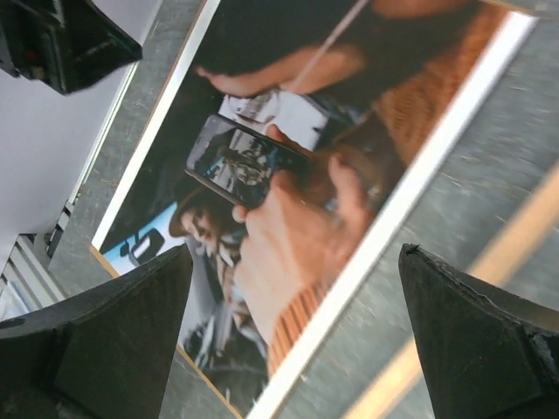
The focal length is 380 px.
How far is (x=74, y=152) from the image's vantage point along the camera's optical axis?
1.811ft

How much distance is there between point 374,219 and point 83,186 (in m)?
0.390

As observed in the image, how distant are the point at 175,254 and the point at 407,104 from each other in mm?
228

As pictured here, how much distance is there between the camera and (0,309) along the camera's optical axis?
584 millimetres

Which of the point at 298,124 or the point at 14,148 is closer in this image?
the point at 298,124

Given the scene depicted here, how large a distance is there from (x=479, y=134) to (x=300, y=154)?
143 mm

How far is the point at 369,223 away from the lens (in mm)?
297

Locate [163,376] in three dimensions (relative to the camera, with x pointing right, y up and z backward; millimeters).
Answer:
(-36, -53, -120)

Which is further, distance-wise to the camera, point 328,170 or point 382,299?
point 328,170

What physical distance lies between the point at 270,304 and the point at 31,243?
0.421 m

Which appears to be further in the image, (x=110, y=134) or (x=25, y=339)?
(x=110, y=134)

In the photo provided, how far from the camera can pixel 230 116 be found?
1.242ft

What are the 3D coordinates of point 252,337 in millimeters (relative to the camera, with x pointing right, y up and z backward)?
(-24, -117, -347)

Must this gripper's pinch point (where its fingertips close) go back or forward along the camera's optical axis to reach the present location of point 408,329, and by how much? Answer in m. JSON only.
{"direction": "forward", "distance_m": 0.131}

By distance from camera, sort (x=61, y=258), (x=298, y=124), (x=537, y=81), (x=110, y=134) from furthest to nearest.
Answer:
1. (x=61, y=258)
2. (x=110, y=134)
3. (x=298, y=124)
4. (x=537, y=81)

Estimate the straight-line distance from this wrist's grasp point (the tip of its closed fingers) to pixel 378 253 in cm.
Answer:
16.0

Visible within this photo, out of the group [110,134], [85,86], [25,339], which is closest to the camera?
[25,339]

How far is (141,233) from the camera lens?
432mm

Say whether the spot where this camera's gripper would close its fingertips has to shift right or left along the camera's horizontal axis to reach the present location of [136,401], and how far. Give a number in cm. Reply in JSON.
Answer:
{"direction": "left", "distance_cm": 4.4}

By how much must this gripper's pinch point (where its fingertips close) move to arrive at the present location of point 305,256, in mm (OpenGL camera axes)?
(17, -23, -176)

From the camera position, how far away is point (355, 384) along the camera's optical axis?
298mm

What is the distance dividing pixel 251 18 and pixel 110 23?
14.1cm

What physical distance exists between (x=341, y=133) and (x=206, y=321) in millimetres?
223

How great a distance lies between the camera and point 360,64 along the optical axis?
311 millimetres

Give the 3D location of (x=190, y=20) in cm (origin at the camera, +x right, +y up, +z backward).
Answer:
(-9.7, 20.7, -41.8)

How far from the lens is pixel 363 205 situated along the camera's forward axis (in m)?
0.301

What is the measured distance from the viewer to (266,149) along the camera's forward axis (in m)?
0.353
